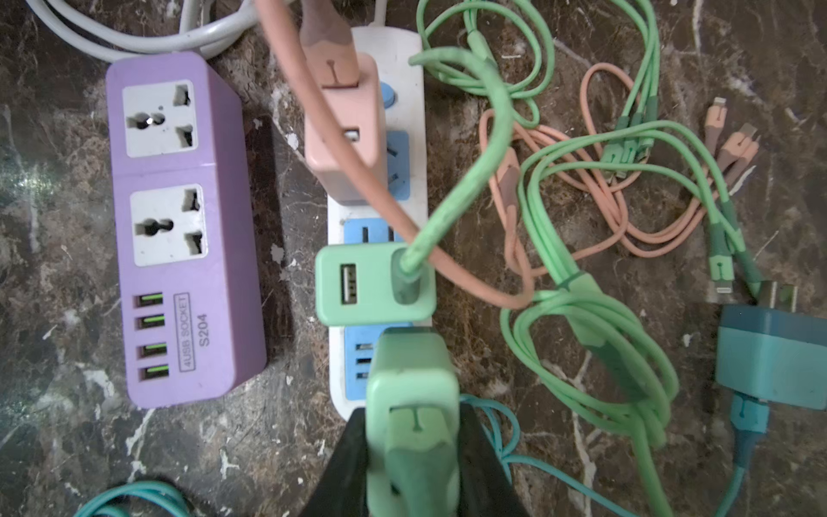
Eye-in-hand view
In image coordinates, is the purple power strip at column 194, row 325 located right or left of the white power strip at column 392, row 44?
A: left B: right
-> A
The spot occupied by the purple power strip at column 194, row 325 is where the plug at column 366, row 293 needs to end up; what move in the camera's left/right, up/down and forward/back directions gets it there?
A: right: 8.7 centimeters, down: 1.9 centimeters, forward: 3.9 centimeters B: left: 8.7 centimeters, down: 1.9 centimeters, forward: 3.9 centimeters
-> B
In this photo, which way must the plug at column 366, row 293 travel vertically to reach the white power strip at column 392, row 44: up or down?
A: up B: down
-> A
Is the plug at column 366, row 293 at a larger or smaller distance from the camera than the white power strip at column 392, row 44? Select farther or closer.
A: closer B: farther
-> A
